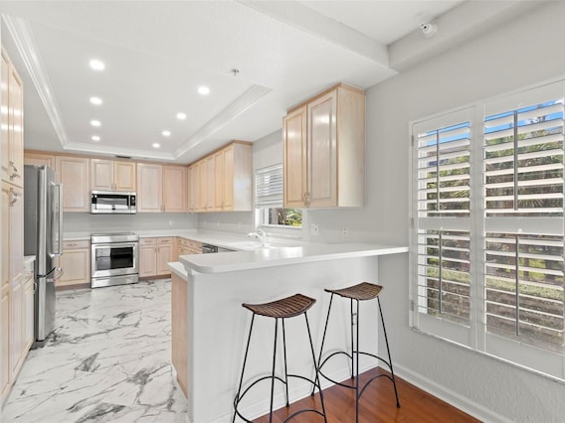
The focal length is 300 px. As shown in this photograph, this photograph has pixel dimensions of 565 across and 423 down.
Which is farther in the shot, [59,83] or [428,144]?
[59,83]

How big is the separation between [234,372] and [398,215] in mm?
1694

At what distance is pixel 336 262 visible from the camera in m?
2.36

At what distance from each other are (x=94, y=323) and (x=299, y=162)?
3.14 m

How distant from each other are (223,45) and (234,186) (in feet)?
8.71

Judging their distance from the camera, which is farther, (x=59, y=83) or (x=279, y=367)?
(x=59, y=83)

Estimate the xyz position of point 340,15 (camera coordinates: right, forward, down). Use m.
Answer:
(0.38, 1.96, -1.29)

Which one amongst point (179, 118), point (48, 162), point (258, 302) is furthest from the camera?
point (48, 162)

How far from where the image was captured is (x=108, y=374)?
2383 mm

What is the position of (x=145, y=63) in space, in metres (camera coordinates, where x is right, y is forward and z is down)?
(-1.14, 2.44, -1.24)

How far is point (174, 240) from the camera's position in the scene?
20.5ft

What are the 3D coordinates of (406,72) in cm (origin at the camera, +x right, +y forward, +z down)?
(99, 240, -111)

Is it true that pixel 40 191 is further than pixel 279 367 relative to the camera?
Yes

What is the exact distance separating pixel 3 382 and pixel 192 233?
481 cm

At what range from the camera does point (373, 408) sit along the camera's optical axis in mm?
2028

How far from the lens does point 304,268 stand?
7.16ft

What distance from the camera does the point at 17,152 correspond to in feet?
6.97

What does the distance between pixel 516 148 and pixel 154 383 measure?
2935 millimetres

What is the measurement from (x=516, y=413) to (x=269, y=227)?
3.24m

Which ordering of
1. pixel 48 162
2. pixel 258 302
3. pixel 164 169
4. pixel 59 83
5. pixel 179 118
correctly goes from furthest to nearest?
pixel 164 169, pixel 48 162, pixel 179 118, pixel 59 83, pixel 258 302

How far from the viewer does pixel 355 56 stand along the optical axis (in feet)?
7.03

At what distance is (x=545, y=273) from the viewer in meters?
1.62

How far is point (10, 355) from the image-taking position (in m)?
2.03
